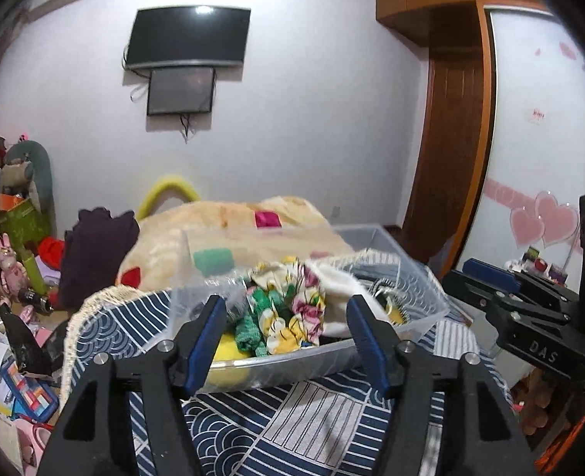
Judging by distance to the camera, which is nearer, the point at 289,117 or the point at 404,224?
the point at 289,117

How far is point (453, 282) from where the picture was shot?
138 mm

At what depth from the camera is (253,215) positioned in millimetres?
782

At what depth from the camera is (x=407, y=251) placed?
6.941 feet

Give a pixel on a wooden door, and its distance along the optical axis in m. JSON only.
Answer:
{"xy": [453, 144], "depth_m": 1.587}

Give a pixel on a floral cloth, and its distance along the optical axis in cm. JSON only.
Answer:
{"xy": [287, 318], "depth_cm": 18.1}

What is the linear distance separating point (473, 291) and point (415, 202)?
229.6 centimetres

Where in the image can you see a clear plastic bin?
[422, 322]

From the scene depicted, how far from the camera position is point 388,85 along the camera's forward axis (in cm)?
161.5

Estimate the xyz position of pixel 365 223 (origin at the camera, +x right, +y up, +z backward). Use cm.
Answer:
(70.0, 14.1, -220.4)

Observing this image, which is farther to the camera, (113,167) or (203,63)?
(113,167)

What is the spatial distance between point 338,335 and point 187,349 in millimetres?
141

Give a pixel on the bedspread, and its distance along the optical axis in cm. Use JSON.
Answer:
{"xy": [306, 426], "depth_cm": 15.9}

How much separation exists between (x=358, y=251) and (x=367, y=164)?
5.836 ft

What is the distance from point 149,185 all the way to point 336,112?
1408 mm

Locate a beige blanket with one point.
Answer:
(229,229)

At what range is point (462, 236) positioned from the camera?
1.108m

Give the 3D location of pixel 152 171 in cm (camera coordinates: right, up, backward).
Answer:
(-87.0, 42.0, -125.7)

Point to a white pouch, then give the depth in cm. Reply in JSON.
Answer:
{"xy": [336, 287], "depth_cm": 18.5}

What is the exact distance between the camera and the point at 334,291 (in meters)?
0.184

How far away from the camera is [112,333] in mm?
192

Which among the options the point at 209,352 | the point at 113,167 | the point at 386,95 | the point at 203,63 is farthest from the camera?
the point at 386,95

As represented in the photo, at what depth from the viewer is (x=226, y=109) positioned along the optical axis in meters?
1.277
